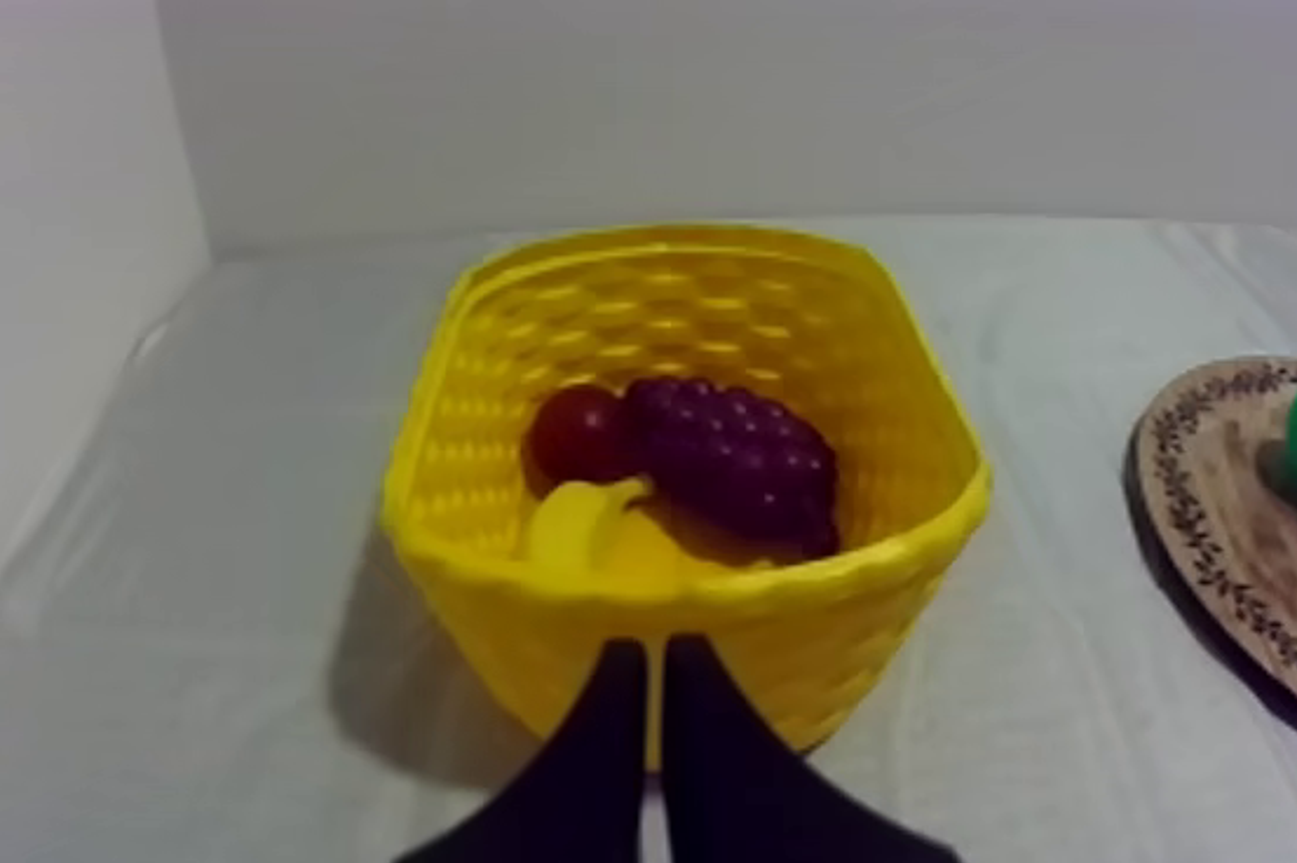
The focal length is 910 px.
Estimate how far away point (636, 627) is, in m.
0.23
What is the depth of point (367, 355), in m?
0.55
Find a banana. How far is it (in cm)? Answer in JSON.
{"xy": [592, 521], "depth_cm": 36.8}
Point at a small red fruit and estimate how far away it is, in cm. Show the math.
Location: (575, 430)
Edges: (527, 441), (625, 430)
Span in the image = sqrt((625 - 527)^2 + (441 - 430)^2) = 99 px
Physical span: about 4.4 cm
Depth = focal length * physical span / span in the image = 910 * 4.4 / 99 = 40.4 cm
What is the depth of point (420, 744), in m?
0.32
